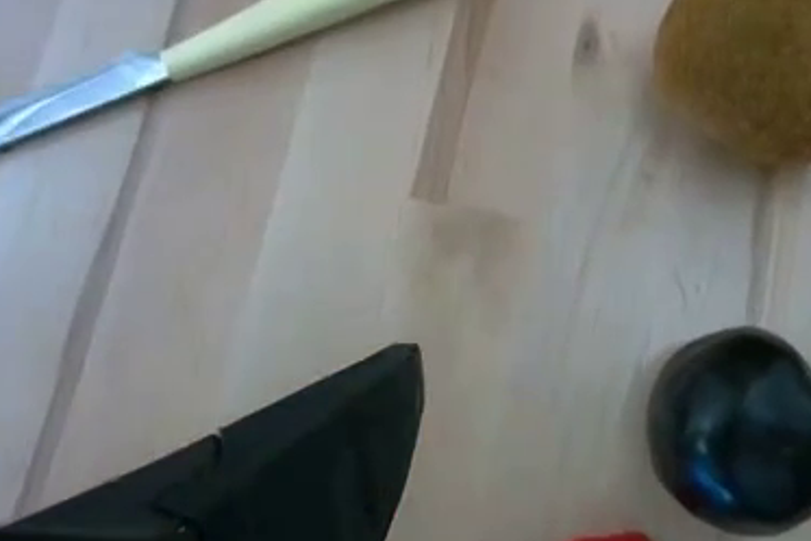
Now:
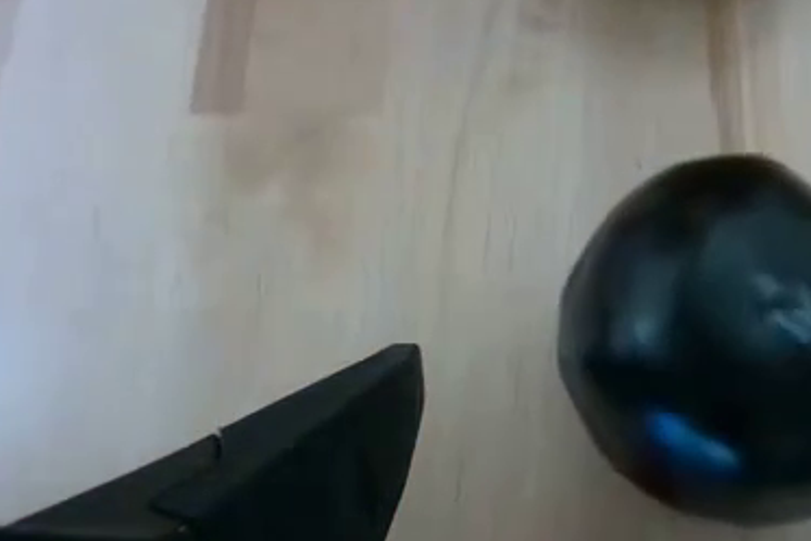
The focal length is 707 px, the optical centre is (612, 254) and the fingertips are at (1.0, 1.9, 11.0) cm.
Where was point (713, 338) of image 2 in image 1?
[740, 439]
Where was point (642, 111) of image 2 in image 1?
[705, 251]
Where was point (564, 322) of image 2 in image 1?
[655, 404]
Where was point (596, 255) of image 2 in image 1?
[687, 377]
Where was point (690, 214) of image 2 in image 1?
[741, 371]
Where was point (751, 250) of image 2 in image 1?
[770, 399]
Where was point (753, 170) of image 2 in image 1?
[778, 350]
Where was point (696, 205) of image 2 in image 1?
[745, 366]
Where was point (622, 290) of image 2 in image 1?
[698, 401]
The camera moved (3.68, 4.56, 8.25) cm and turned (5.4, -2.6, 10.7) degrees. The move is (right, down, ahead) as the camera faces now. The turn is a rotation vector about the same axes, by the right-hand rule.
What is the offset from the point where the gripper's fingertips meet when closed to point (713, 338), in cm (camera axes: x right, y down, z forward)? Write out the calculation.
Match in image 1: (740, 439)
Lens distortion: small
Corrected for the turn = (740, 439) rotated by (-5.4, 2.6, -10.7) degrees = (817, 483)
Parallax in y = 483 - 338 = 145 px
Pixels from centre = 483 - 254 = 229 px
Depth = (focal length * move down - pixels from centre * move ahead) / parallax = (707 * 4.56 - 229 * 8.25) / 145 = (3223.92 - 1889.25) / 145 = 1334.67 / 145 = 9.2 cm
Right of the camera = (x - centre x) * depth / focal length = (713 - 612) * 9.2 / 707 = 1.3 cm
Down from the camera = (y - centre y) * depth / focal length = (338 - 254) * 9.2 / 707 = 1.1 cm
From the fingertips = (right, down, depth) - fingertips = (1.3, 1.1, 9.2) - (1.0, 1.9, 11.0) = (0.3, -0.8, -1.8) cm
Would closing now pinch that exact spot? maybe
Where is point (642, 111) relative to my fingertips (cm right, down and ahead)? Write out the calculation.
Match in image 1: (705, 251)
Lens distortion: small
Corrected for the turn = (705, 251) rotated by (-5.4, 2.6, -10.7) degrees = (742, 297)
Parallax in y = 297 - 111 = 186 px
Pixels from centre = 297 - 254 = 43 px
Depth = (focal length * move down - pixels from centre * move ahead) / parallax = (707 * 4.56 - 43 * 8.25) / 186 = (3223.92 - 354.75) / 186 = 2869.17 / 186 = 15.4 cm
Right of the camera = (x - centre x) * depth / focal length = (642 - 612) * 15.4 / 707 = 0.7 cm
Down from the camera = (y - centre y) * depth / focal length = (111 - 254) * 15.4 / 707 = -3.1 cm
From the fingertips = (right, down, depth) - fingertips = (0.7, -3.1, 15.4) - (1.0, 1.9, 11.0) = (-0.3, -5.0, 4.4) cm
Would closing now pinch that exact spot? no
